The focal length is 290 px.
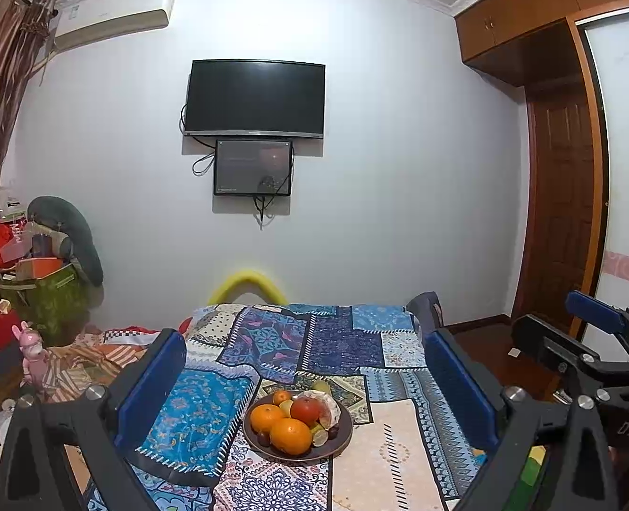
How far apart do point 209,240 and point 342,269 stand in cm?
75.9

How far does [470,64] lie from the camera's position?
157.2 centimetres

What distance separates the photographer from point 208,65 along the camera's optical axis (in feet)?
3.96

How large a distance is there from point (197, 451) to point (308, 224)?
1313mm

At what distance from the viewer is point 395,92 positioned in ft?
4.98

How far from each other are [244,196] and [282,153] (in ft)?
0.99

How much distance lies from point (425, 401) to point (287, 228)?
119.3 centimetres

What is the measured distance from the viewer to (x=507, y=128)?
1759 millimetres

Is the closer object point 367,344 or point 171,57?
point 367,344

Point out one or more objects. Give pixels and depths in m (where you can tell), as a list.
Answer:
- patchwork cloth (381, 463): 0.372 m
- wooden door (561, 208)
- red apple (307, 411): 0.418 m
- pink toy (32, 350)
- TV (256, 98): 1.308 m
- green bin (51, 298)

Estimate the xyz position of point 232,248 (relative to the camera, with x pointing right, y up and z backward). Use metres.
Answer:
(-0.435, 0.037, -1.510)

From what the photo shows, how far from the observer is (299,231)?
1570 mm

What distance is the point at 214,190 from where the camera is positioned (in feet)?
4.47

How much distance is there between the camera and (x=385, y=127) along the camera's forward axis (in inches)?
61.06

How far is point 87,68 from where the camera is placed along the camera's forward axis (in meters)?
1.07

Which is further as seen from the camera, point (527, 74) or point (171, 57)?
point (527, 74)

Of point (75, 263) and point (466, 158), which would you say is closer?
point (75, 263)

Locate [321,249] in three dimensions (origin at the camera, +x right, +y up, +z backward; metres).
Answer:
(0.040, 0.034, -1.619)
